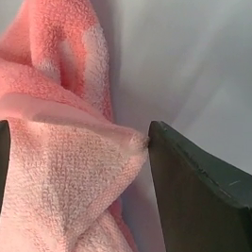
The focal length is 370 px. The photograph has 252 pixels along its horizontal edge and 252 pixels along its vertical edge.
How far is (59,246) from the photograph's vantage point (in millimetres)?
192

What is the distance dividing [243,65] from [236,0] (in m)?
0.029

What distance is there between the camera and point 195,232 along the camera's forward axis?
0.104 m

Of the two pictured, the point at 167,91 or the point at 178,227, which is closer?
the point at 178,227

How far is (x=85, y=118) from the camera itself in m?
0.171

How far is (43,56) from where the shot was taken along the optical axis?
0.632ft

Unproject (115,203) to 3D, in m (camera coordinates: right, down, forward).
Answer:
(-0.006, 0.042, 0.201)

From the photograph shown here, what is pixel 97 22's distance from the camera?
0.194 meters

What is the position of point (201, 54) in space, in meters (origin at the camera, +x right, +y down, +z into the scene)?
(0.036, -0.035, 0.181)

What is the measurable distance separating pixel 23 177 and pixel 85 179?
0.035 meters

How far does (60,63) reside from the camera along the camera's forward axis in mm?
199

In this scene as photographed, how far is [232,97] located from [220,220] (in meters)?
0.099

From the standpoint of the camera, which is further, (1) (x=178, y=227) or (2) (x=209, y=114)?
(2) (x=209, y=114)

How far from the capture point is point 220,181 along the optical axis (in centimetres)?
9.6

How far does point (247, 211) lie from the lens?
75 millimetres

